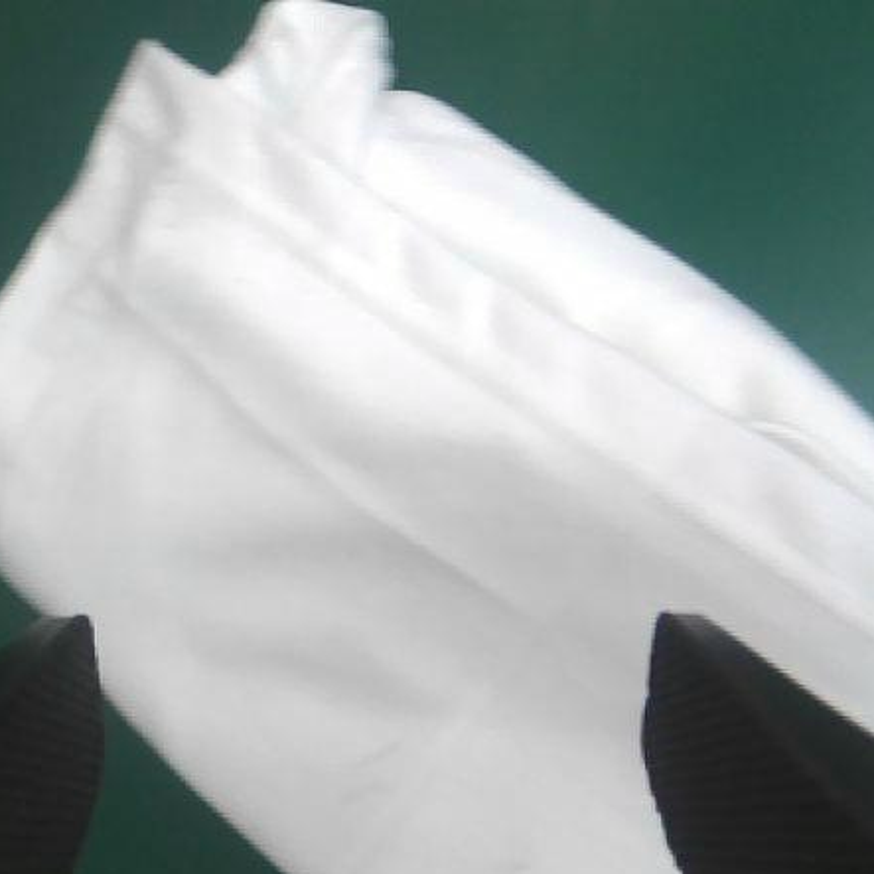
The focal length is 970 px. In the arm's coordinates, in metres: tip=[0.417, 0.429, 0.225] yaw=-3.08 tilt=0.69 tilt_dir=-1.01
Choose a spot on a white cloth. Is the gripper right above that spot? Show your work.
White cloth: at (371, 438)
Where the gripper would land: (544, 673)
Gap right in the picture ≈ -0.042 m
Gap up in the picture ≈ 0.059 m
Picture right, in the arm's axes = (cos(yaw), sin(yaw)) = (cos(-3.08), sin(-3.08)) = (-0.998, -0.062)
Picture up, in the arm's axes = (-sin(yaw), cos(yaw)) = (0.062, -0.998)
Move = gap right * picture right + gap up * picture up = -0.042 * (-0.998, -0.062) + 0.059 * (0.062, -0.998) = (0.046, -0.056) m
Target = tip + move = (0.417, 0.429) + (0.046, -0.056) = (0.463, 0.373) m
Length of the move = sqrt(0.046^2 + (-0.056)^2) = 0.072 m
Lined up (within 0.02 m)? 0.072 >= 0.02, so no
